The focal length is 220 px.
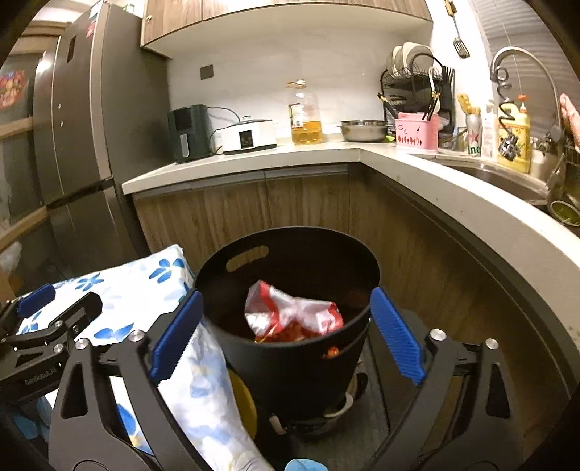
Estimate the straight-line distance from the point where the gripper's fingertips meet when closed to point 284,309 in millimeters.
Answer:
183

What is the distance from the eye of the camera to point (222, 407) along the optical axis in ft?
0.584

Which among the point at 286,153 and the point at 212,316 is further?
the point at 286,153

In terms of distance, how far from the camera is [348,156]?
2.295 ft

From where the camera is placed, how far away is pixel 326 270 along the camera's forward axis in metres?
0.356

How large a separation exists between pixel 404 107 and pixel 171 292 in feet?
4.292

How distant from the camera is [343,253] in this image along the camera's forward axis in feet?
1.059

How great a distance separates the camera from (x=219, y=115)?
3.751 feet

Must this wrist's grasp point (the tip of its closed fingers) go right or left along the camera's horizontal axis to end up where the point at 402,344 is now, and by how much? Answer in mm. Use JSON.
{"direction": "right", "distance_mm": 45}

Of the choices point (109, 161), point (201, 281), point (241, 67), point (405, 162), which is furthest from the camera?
point (241, 67)

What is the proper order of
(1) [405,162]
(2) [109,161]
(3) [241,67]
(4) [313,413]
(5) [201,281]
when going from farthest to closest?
(3) [241,67], (2) [109,161], (1) [405,162], (4) [313,413], (5) [201,281]

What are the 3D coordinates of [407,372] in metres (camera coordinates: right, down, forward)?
(0.045, 0.053, 0.061)

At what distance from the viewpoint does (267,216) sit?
2.705ft

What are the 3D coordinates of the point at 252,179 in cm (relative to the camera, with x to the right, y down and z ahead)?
(-12.4, -18.3, 76.7)

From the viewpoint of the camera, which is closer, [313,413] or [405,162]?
[313,413]

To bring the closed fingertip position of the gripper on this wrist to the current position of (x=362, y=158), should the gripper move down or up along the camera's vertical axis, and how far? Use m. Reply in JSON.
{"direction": "up", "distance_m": 0.267}

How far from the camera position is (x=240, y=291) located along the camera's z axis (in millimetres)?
349

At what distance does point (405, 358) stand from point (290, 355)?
0.394ft

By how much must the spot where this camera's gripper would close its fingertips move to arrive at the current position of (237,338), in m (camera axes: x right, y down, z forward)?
(-0.042, 0.054, 0.036)

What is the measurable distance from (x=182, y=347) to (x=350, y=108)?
1.358 metres

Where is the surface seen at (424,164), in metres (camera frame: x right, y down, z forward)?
(0.281, -0.136, 0.374)

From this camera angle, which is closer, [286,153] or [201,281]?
[201,281]

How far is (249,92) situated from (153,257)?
1069 mm

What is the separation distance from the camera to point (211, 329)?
0.604 feet

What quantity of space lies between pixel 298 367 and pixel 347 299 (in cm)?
17.6

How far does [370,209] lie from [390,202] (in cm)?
18.7

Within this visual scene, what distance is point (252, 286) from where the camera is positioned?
0.342 meters
